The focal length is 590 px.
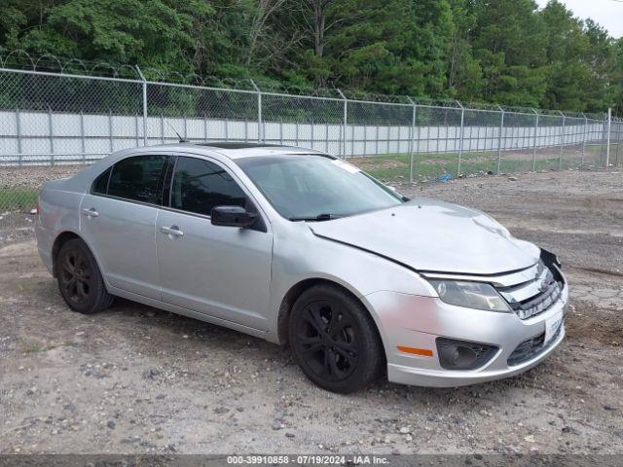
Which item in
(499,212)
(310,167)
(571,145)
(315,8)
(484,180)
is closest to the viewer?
(310,167)

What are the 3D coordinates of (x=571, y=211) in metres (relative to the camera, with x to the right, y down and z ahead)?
(5.31, -0.45, 12.09)

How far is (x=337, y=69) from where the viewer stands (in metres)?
36.3

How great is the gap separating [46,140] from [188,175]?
17599 mm

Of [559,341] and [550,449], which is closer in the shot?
[550,449]

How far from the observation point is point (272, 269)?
3.91 meters

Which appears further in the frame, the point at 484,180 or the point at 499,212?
the point at 484,180

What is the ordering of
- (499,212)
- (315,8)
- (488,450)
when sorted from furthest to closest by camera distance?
(315,8) > (499,212) > (488,450)

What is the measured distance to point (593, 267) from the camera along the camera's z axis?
715 centimetres

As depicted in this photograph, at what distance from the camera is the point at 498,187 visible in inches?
664

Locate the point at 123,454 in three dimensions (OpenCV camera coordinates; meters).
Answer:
(-0.98, 1.16, 3.09)

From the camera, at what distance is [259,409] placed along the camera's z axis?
3.59 m

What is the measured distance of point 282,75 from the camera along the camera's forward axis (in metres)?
35.2

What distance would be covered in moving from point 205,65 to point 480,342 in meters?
29.5

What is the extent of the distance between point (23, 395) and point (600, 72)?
8586 cm

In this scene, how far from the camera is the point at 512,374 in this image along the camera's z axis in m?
3.50

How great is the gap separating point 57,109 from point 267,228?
18554 millimetres

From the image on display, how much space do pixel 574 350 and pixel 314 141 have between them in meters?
14.2

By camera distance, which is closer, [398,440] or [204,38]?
[398,440]

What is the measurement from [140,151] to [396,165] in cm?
1623

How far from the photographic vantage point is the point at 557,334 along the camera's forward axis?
12.8ft

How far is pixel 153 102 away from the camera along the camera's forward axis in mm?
17953

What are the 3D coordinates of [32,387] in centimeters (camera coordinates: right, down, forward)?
(-181, 100, 384)
